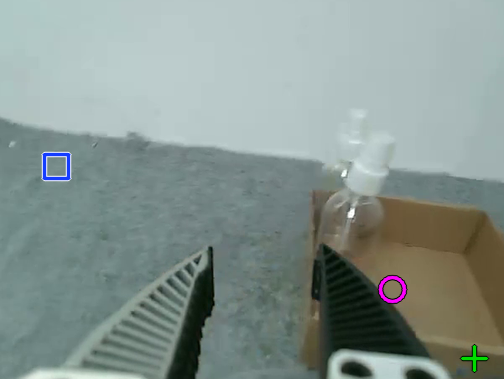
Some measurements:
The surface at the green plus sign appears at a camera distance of 227 mm.
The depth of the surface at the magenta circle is 327 mm.
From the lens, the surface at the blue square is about 462 mm away.
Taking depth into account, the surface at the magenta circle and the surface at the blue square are 400 mm apart.
